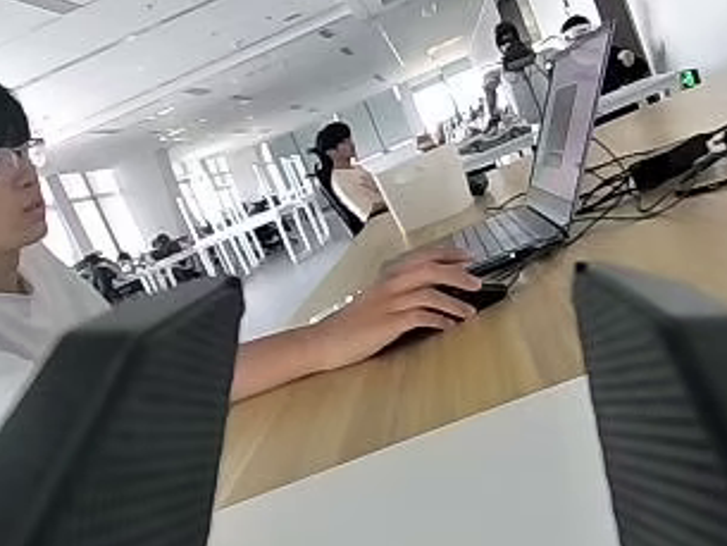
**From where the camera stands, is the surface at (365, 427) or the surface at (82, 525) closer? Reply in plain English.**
The surface at (82, 525) sits closer.

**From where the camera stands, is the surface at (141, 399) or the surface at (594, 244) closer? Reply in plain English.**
The surface at (141, 399) sits closer.

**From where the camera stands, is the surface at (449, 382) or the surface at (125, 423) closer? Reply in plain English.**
The surface at (125, 423) sits closer.

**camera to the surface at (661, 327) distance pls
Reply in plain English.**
Roughly 0.073 meters.

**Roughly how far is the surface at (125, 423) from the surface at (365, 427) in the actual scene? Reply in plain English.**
Approximately 0.474 meters.

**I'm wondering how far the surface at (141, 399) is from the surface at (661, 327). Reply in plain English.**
Estimated: 0.053 meters.

